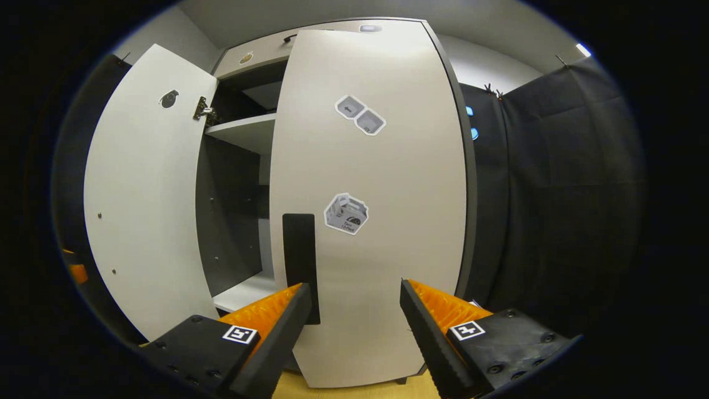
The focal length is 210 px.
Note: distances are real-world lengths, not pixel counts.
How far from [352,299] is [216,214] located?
380 mm

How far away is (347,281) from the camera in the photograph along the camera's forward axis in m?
0.24

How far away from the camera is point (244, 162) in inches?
20.22

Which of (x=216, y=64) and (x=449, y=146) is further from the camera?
(x=216, y=64)

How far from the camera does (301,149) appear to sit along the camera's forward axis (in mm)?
241

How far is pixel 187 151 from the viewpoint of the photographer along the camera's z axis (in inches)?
10.97

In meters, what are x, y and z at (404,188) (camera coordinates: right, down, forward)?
(0.062, -0.015, 0.242)

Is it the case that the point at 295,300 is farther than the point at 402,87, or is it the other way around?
the point at 402,87

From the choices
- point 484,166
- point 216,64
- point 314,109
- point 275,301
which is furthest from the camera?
point 484,166

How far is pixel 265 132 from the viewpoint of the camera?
398 mm

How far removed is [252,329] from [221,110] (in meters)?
0.51

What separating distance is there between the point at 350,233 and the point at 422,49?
1.218ft

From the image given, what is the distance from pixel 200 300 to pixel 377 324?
37.3 centimetres

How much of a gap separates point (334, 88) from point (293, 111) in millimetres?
68

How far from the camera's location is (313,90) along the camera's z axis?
0.24 meters

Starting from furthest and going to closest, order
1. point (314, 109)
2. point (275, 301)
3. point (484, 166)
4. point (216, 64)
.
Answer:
1. point (484, 166)
2. point (216, 64)
3. point (314, 109)
4. point (275, 301)

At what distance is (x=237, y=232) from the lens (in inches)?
19.13

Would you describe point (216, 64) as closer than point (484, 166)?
Yes

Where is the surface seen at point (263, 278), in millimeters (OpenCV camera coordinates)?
(-280, 281, 533)

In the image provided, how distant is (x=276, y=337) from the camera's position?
0.07m

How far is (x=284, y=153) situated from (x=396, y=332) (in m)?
0.34

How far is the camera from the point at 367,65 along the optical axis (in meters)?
0.24

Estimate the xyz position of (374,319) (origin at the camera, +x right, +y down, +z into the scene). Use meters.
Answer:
(0.030, 0.201, 0.247)
